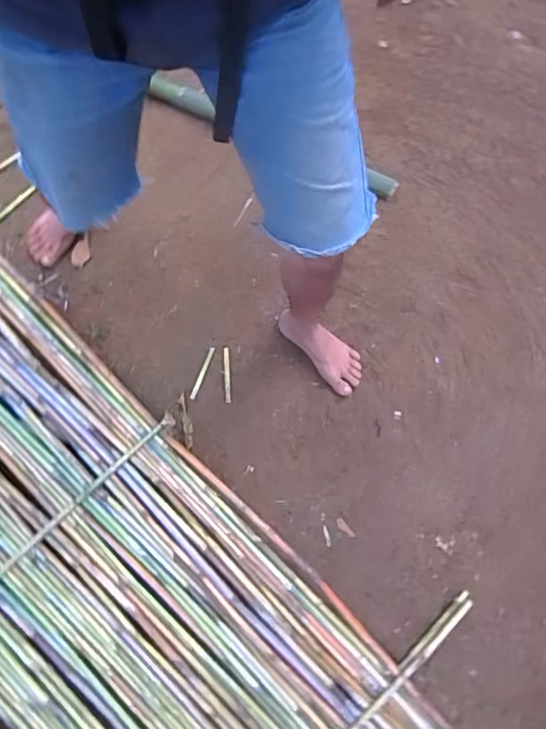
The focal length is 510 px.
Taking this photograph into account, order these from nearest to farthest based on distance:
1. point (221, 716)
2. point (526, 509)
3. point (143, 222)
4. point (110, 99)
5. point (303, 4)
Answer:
point (303, 4) → point (110, 99) → point (221, 716) → point (526, 509) → point (143, 222)

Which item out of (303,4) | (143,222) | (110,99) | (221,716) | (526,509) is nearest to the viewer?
(303,4)

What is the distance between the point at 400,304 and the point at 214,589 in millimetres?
752

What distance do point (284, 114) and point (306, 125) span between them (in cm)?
2.8

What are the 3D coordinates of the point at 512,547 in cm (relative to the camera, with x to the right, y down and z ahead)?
(51.4, 39.1, 108.9)

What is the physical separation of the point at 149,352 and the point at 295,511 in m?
0.490

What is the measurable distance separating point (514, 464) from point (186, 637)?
78.8 centimetres

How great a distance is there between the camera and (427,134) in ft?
4.299

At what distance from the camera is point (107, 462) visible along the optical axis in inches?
41.03

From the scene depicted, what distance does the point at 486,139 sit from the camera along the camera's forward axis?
1.308 metres

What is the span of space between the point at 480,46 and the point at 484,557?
129.1cm

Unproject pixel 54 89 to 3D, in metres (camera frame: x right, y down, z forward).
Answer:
(-0.237, -0.297, 0.550)

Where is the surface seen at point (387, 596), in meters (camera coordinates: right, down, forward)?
(0.237, 0.479, 1.047)

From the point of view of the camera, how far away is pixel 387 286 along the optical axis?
122.9 centimetres

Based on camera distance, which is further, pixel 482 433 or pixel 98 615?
pixel 482 433

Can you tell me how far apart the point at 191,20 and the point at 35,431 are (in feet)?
2.824

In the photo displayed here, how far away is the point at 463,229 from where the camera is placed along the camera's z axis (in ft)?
4.123

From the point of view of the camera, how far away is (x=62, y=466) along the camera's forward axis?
1.044 meters

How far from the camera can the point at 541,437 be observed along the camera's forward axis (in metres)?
1.155

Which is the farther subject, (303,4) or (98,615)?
(98,615)

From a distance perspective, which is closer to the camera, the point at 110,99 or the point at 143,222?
the point at 110,99

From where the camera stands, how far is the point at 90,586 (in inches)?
39.63

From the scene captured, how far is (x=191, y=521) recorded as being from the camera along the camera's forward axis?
1.032 metres
